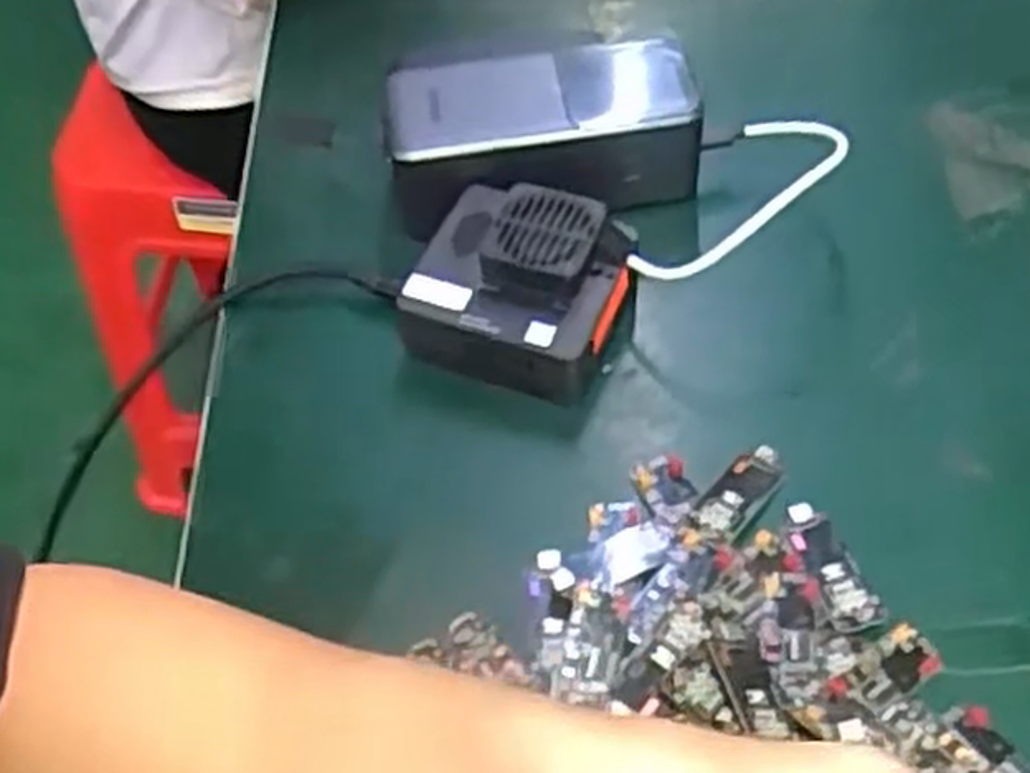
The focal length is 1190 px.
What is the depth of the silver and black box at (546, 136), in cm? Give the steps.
Edge pixels: (386, 150), (702, 102)
Real size: about 13.7 cm
Size in the image = sqrt((702 - 386)^2 + (150 - 102)^2) = 320 px
Depth = focal length * real size / size in the image = 1190 * 13.7 / 320 = 50.9 cm
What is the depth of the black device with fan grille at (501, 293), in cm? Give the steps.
Edge pixels: (423, 251), (621, 318)
Real size: about 8.4 cm
Size in the image = sqrt((621 - 423)^2 + (318 - 251)^2) = 209 px
Depth = focal length * real size / size in the image = 1190 * 8.4 / 209 = 47.8 cm
